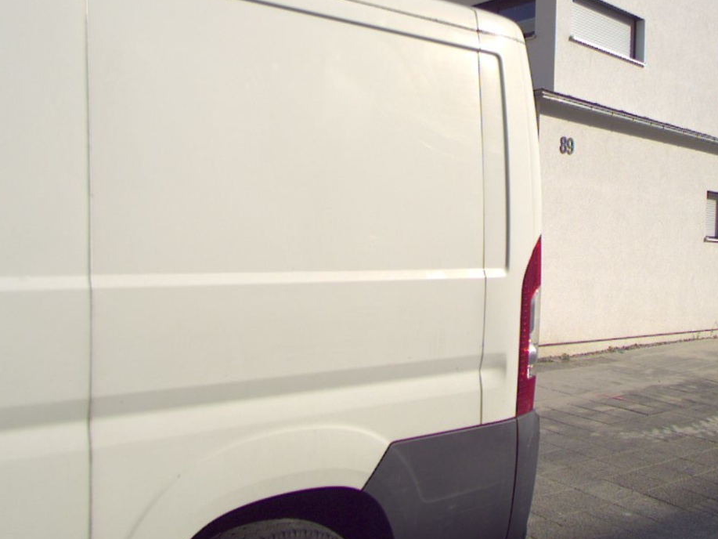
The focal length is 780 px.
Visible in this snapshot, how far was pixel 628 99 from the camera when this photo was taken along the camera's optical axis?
38.0 feet

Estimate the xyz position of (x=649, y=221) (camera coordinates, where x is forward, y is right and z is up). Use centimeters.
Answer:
(1084, 420, 67)

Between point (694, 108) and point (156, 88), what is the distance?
42.1 feet

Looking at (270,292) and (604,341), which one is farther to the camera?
(604,341)

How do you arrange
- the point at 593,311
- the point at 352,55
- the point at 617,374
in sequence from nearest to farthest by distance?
1. the point at 352,55
2. the point at 617,374
3. the point at 593,311

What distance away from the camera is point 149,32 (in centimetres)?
188

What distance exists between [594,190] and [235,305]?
8.76 m

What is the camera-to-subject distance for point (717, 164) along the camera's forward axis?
39.5ft

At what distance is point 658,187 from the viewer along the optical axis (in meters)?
10.9

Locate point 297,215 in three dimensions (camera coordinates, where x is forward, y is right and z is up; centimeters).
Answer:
(210, -16, 14)

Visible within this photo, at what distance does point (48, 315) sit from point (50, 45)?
1.83 ft

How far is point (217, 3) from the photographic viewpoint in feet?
6.58

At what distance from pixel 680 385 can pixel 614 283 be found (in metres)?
2.66

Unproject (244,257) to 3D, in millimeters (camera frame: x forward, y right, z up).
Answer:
(1994, -282, 29)

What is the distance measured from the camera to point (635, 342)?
1062cm

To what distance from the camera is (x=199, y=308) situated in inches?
76.7

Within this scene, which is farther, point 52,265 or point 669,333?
point 669,333

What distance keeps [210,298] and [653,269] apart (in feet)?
33.2

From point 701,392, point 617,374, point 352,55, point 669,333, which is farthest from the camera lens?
point 669,333

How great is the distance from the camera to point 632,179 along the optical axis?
10543 millimetres

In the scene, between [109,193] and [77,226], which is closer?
[77,226]

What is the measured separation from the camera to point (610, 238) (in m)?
10.2

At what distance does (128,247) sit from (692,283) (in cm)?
1134
